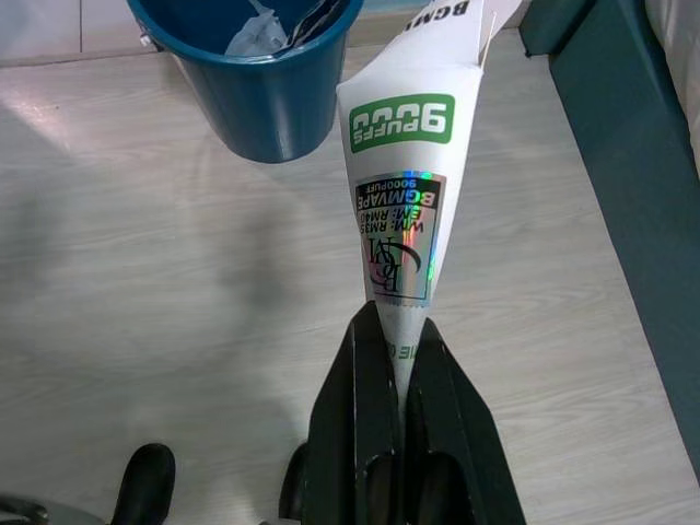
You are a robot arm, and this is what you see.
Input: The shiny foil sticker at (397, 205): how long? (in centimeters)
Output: About 2.1 cm.
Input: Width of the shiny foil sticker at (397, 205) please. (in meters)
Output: About 0.013 m.
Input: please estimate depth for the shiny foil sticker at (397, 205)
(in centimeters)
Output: About 7.2 cm.
